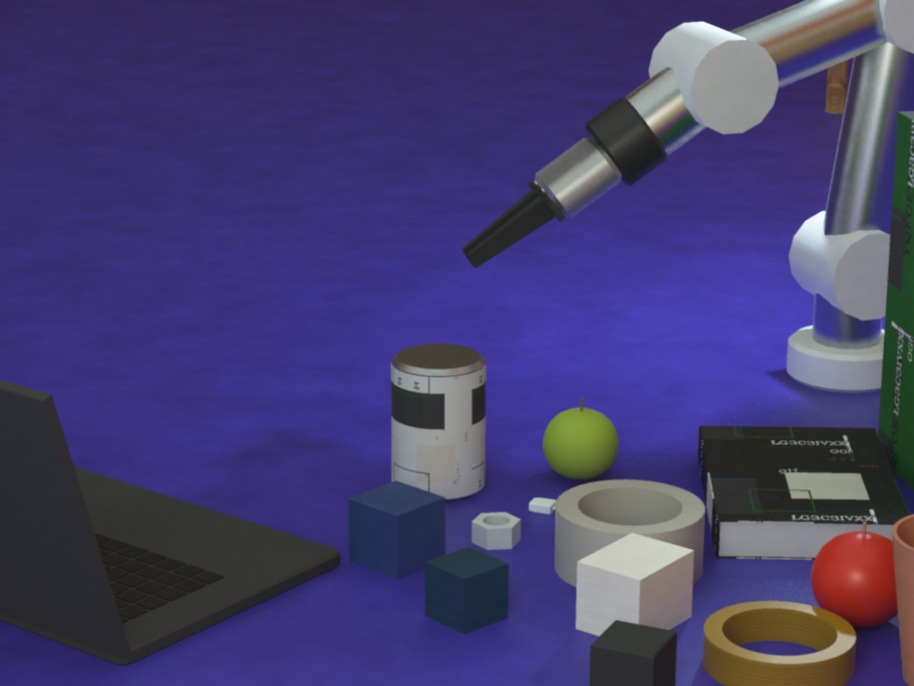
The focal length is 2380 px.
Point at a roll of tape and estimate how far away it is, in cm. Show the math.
Location: (778, 627)
Edge pixels: (703, 643), (855, 643)
Apparent size = 855 - 703 = 152 px
True size ≈ 9.9 cm
Depth = focal length · true size / apparent size = 2380 · 9.9 / 152 = 155.0 cm
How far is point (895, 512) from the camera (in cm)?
176.1
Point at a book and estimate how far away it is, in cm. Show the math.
Location: (794, 488)
Edge pixels: (704, 491), (901, 494)
Apparent size = √((901 - 704)² + (494 - 491)²) = 197 px
True size ≈ 14.8 cm
Depth = focal length · true size / apparent size = 2380 · 14.8 / 197 = 178.8 cm
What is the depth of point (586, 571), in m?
1.614
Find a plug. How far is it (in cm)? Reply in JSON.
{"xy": [542, 505], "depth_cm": 183.4}
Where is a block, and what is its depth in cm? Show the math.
Location: (396, 529)
Edge pixels: (349, 530), (444, 530)
Apparent size = 444 - 349 = 95 px
True size ≈ 6.9 cm
Depth = focal length · true size / apparent size = 2380 · 6.9 / 95 = 172.9 cm
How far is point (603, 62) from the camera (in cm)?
360.5
